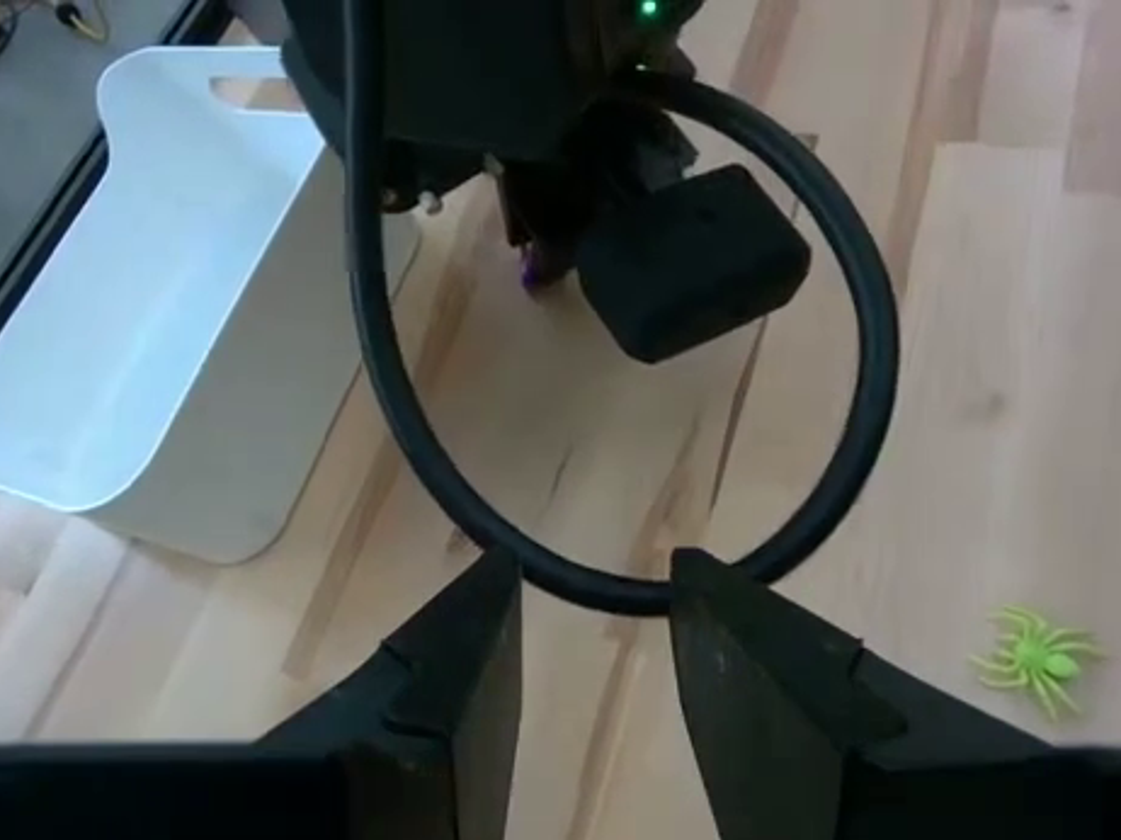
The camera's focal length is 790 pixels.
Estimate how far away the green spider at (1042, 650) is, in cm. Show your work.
Physical size ≈ 2.2 cm
Opposite edges: (1021, 692), (1055, 625)
Size in pixels = √((1055 − 1021)² + (692 − 625)²) = 75 px
Depth = focal length × physical size / size in pixels = 790 × 2.2 / 75 = 23.2 cm
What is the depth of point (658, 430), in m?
0.281
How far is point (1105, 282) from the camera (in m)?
0.259
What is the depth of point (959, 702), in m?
0.065
